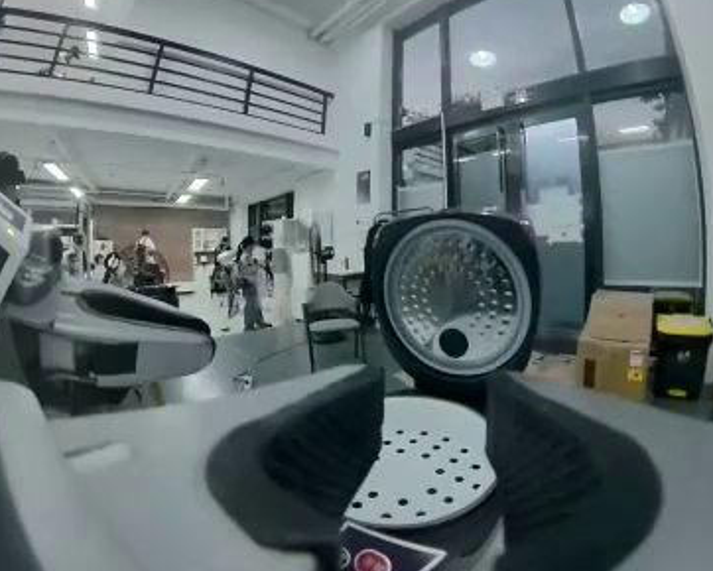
(1) Identify the one closer to the camera: the surface at column 257, row 351 or the surface at column 696, row 296.
A: the surface at column 696, row 296
B: the surface at column 257, row 351
Solution: A: the surface at column 696, row 296
(2) Is the surface at column 290, row 302 nearer the camera than the surface at column 296, row 341, or is it the reverse?
A: the surface at column 290, row 302
B: the surface at column 296, row 341
Solution: B: the surface at column 296, row 341
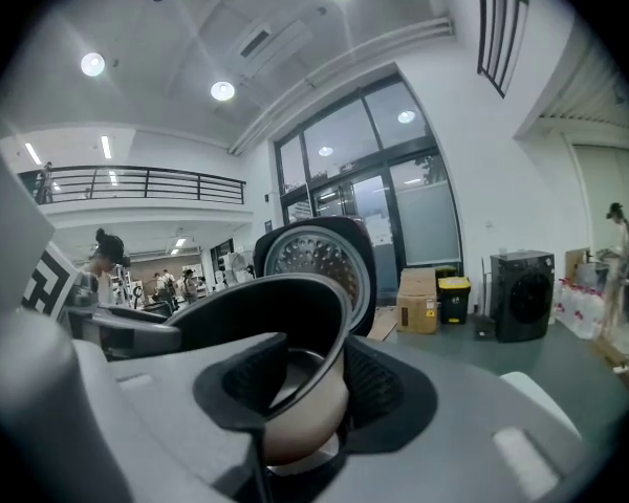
(3) Identify the one closer to the camera: the surface at column 383, row 279 or the surface at column 235, row 170.
A: the surface at column 235, row 170
B: the surface at column 383, row 279
Solution: B: the surface at column 383, row 279
(4) Is the surface at column 245, row 209 nearer the camera than the surface at column 334, row 202, or is it the reverse?
A: the surface at column 334, row 202
B: the surface at column 245, row 209
Solution: A: the surface at column 334, row 202
